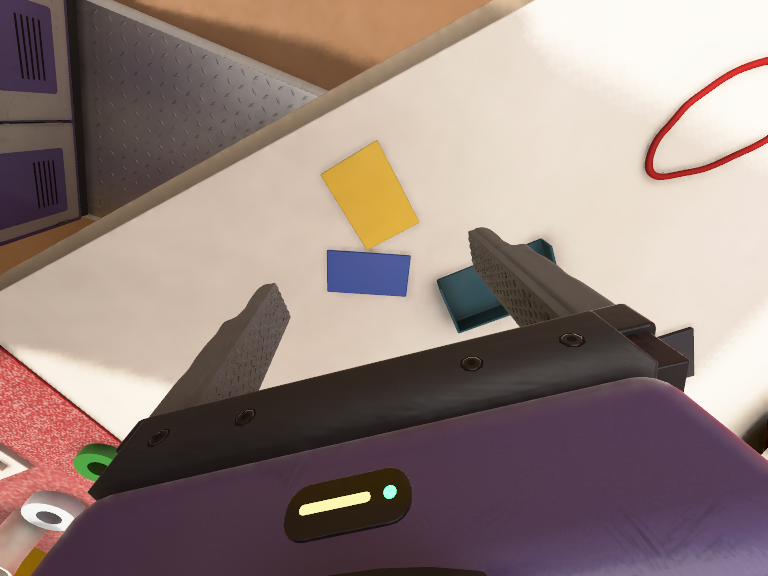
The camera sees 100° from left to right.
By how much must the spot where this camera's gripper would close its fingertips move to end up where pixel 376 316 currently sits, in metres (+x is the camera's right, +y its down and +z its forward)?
(-0.004, 0.042, 0.208)

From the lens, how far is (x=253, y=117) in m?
0.764

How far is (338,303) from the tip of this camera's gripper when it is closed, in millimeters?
207

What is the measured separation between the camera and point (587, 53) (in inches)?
10.66

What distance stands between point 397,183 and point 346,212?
5.9 centimetres

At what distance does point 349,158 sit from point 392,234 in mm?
86

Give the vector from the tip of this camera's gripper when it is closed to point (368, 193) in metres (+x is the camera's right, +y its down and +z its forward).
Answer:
(-0.010, -0.087, 0.137)

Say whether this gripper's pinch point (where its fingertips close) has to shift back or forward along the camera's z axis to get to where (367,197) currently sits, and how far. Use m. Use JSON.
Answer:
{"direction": "forward", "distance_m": 0.139}

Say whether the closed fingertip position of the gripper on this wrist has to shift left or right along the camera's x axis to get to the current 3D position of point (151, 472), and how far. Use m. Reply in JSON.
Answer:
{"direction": "left", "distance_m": 0.041}

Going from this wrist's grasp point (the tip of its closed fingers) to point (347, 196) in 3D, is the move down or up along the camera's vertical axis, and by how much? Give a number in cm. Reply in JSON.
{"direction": "up", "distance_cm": 8.4}

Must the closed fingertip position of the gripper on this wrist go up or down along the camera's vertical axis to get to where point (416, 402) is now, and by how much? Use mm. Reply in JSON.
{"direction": "down", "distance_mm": 29}

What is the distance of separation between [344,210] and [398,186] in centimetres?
5.9

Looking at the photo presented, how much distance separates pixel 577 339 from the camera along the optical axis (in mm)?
65

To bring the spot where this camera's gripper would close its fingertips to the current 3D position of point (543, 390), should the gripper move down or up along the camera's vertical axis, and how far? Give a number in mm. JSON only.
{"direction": "down", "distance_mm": 25}

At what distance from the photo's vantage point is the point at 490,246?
149 mm

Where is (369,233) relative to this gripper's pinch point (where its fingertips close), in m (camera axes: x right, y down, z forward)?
(-0.010, -0.051, 0.156)

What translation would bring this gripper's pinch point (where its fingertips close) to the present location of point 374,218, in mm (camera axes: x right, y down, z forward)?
(-5, -65, 149)

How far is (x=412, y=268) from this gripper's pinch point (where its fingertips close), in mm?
183

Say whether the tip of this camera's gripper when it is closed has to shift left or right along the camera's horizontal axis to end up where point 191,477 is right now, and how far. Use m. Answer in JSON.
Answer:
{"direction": "left", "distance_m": 0.031}

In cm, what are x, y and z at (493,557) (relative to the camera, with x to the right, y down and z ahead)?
(1.3, 3.1, 3.7)
